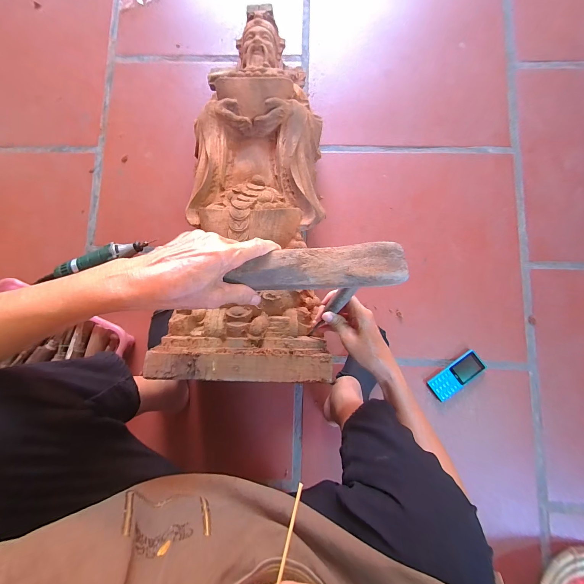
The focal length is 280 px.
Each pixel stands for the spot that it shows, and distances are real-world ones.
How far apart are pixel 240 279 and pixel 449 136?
2.364 feet

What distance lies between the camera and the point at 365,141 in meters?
0.727

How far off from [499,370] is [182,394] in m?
0.697

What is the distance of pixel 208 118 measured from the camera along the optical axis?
55.3cm

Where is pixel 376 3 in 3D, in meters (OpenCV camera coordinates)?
(0.220, -0.753, 0.739)

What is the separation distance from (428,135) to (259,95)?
44.4 cm

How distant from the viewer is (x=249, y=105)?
1.787 ft

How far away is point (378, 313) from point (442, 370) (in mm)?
181

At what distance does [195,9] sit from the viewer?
78.3 centimetres

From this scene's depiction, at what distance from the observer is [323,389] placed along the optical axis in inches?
24.78

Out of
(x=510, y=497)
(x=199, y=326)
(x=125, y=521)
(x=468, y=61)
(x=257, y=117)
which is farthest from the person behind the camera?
(x=468, y=61)

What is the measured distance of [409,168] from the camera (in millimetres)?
704

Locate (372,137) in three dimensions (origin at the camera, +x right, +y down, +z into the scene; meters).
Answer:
(0.207, -0.395, 0.726)

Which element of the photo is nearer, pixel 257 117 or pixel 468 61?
pixel 257 117

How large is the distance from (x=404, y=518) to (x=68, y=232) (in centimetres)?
88.0

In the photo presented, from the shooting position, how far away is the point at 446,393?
61.1cm

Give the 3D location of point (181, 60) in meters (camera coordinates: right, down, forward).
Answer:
(-0.296, -0.623, 0.761)

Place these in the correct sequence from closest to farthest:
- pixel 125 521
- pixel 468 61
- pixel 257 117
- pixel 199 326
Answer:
pixel 125 521 < pixel 199 326 < pixel 257 117 < pixel 468 61

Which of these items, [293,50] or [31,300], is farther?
[293,50]

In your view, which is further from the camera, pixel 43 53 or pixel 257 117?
pixel 43 53

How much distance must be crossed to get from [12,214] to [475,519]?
3.499 feet

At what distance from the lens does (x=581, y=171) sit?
2.322 ft

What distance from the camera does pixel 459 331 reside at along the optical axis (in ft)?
2.101
